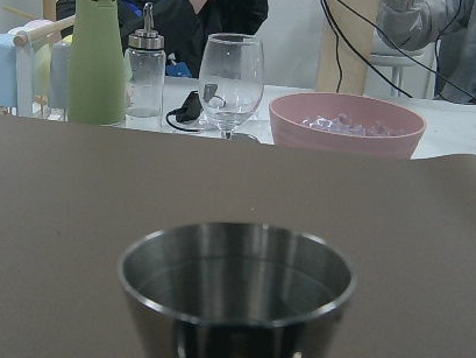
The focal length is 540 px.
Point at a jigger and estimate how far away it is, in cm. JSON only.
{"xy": [238, 303], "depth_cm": 18.7}
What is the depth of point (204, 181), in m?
0.46
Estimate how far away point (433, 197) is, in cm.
45.6
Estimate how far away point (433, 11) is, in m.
1.39
